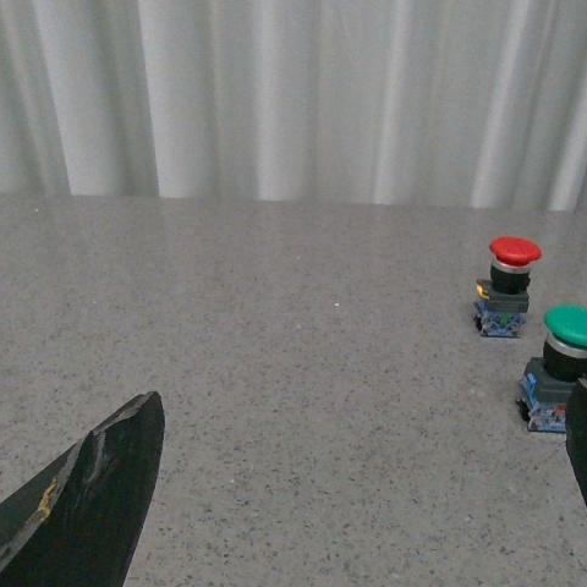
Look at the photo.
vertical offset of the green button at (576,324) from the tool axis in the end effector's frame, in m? It's 0.080 m down in the gripper's frame.
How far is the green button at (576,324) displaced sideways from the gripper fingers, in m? Close to 0.142 m right.
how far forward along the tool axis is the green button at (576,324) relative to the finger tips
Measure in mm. Approximately 153 mm.
